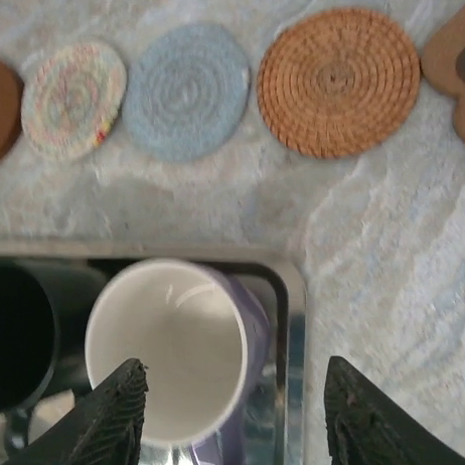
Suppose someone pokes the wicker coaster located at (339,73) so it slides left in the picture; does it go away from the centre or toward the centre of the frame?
toward the centre
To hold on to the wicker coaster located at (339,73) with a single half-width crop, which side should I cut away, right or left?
left
